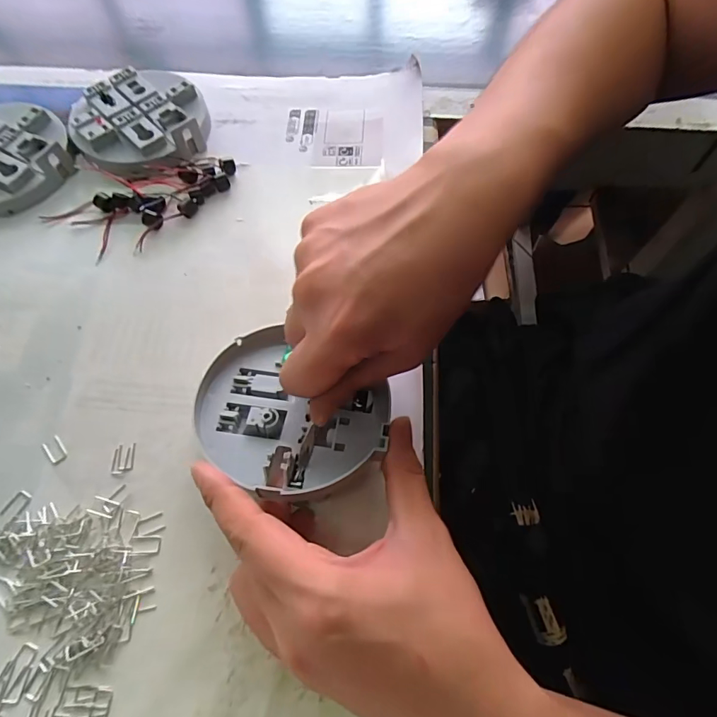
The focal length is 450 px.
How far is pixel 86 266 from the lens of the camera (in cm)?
31.2

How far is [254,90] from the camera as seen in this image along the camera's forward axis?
38.4cm

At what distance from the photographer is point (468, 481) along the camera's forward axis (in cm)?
39.5

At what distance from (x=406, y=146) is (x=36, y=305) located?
28.8 cm

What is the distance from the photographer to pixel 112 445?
10.31 inches

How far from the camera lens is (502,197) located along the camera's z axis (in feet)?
0.66

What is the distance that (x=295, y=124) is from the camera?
0.37m

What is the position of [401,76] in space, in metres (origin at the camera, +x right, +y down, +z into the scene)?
(0.036, -0.234, 0.372)

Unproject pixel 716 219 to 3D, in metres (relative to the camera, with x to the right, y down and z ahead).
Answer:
(0.358, -0.139, 0.448)

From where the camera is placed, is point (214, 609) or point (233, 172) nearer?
point (214, 609)

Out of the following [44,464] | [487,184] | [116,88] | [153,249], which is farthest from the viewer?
[116,88]

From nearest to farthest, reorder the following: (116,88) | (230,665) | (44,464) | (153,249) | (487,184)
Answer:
(487,184) → (230,665) → (44,464) → (153,249) → (116,88)

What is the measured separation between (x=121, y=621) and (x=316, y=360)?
0.17 meters

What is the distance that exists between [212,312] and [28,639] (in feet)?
0.65

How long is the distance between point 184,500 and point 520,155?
0.25m

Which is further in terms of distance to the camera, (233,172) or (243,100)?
(243,100)

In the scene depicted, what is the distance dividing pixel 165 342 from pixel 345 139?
0.21 meters

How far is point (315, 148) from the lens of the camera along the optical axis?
35.9cm

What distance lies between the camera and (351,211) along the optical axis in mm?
210

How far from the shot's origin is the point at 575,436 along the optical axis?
0.37 metres

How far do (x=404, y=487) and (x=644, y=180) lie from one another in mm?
395

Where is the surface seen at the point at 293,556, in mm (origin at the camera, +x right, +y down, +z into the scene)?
(-26, 79, 179)

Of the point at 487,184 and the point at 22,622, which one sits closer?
the point at 487,184
